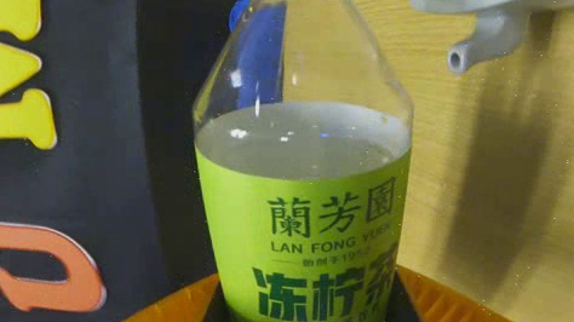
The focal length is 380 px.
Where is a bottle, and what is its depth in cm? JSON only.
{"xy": [303, 110], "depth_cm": 8.1}
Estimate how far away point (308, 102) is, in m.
0.08
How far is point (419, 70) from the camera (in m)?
0.25
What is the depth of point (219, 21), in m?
0.57
